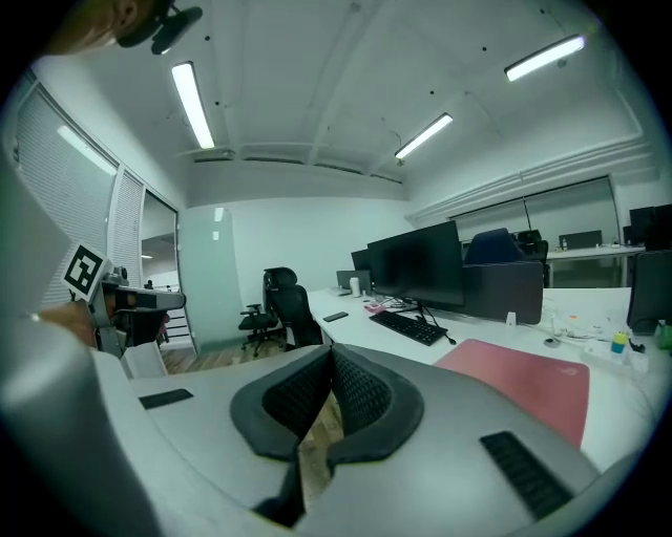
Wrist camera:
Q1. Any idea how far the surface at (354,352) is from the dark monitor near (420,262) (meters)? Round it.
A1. approx. 0.76 m

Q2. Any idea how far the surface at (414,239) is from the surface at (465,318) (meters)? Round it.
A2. approx. 0.48 m

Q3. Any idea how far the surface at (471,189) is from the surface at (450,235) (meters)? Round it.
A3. approx. 3.00 m

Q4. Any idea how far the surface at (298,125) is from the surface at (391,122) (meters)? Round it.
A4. approx. 1.66 m

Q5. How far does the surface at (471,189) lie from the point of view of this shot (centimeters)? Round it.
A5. approx. 224 cm

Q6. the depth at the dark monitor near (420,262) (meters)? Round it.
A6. approx. 0.73 m

